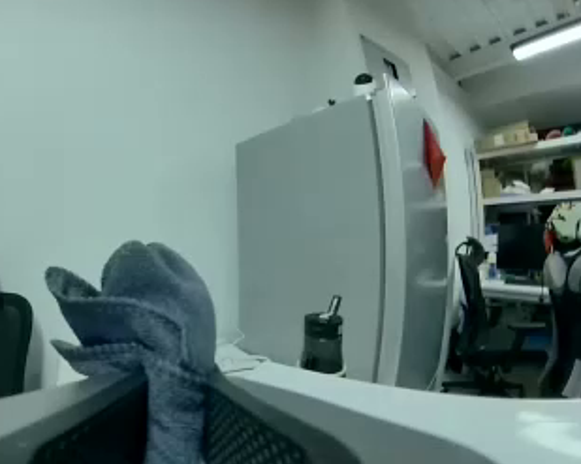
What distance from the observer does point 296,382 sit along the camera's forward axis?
0.907 ft

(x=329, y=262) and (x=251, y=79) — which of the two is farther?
(x=251, y=79)

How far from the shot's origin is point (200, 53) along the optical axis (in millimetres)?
1014

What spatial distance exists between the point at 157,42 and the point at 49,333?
1148 millimetres

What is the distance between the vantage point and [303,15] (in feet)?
4.710

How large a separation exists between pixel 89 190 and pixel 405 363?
1.014m

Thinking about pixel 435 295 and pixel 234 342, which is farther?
pixel 234 342

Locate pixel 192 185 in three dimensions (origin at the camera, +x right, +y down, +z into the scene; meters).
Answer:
(-0.344, -0.174, 0.976)

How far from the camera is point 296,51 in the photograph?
4.463 feet

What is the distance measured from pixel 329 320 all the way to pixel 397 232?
259 mm

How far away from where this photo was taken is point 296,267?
83.2 centimetres

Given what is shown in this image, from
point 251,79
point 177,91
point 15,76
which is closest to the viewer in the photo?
point 15,76

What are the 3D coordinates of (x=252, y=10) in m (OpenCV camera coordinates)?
(-0.106, -1.089, 1.209)

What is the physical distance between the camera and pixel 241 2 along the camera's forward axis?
1170mm

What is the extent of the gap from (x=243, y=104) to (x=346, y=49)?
0.666m

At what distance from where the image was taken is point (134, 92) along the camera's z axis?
0.838 m

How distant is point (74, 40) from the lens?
689mm

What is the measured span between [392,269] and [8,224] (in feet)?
3.466

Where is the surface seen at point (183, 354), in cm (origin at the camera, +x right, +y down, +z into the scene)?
(-3.7, 4.6, 9.5)

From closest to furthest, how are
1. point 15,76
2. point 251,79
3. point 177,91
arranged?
point 15,76, point 177,91, point 251,79

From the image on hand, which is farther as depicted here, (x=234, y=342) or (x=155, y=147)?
(x=234, y=342)

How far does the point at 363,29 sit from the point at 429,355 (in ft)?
4.966

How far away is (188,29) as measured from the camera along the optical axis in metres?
0.986
